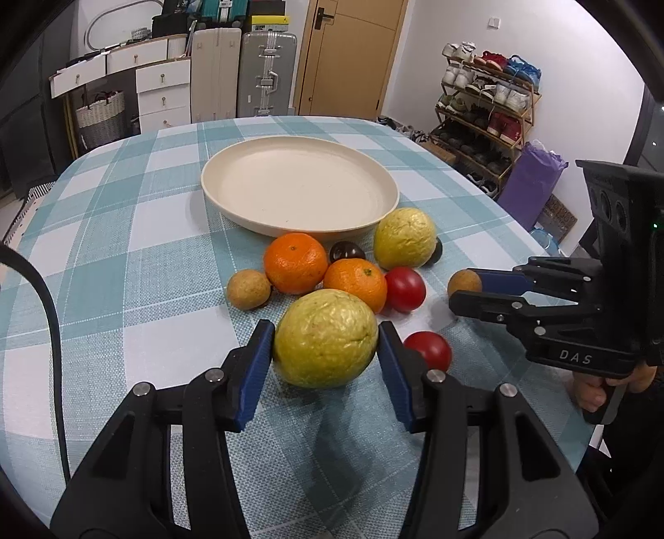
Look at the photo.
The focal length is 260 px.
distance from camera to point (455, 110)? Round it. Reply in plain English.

From the viewpoint of this photo, point (455, 110) is 1.6 m away.

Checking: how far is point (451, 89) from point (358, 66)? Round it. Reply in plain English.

Point (451, 89) and point (358, 66) sit about 1.0 m from each other.

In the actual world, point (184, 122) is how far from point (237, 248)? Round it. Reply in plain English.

The Euclidean distance from point (184, 122) to point (237, 248) measures 1.9 m.

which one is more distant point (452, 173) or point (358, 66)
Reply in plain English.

Of point (452, 173) and point (358, 66), the one farther from the camera is point (358, 66).

